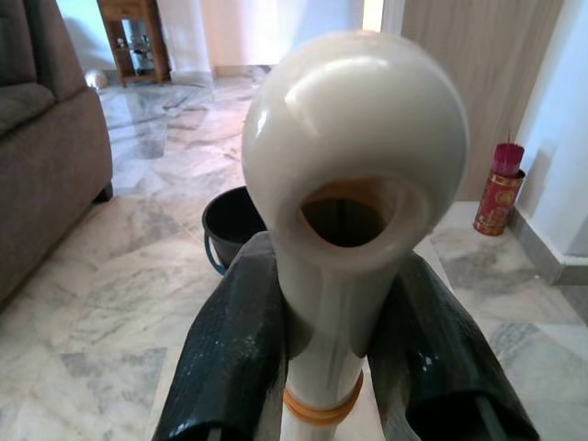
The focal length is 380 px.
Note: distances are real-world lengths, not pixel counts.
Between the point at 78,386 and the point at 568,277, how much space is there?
140.5 cm

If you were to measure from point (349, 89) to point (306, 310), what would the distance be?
0.131 ft

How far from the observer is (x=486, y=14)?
1099 millimetres

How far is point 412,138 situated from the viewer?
0.066 meters

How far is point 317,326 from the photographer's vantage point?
0.072 meters

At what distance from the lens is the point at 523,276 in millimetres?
1163

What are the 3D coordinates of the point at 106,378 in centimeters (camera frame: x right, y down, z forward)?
(-49.1, 41.6, 96.9)

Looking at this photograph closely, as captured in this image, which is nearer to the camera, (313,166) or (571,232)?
(313,166)

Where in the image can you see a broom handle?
(344,211)

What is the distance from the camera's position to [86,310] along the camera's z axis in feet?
3.778

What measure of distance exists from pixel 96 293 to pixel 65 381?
0.304 m

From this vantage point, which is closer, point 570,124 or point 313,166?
point 313,166

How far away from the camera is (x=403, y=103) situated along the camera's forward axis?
64 millimetres

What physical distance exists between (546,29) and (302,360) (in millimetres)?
1405

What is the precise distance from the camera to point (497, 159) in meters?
1.208

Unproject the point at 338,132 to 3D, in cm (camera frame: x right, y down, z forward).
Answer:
(0.7, -1.4, 6.3)

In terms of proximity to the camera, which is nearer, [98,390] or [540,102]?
[98,390]

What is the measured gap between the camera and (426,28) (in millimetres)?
1138
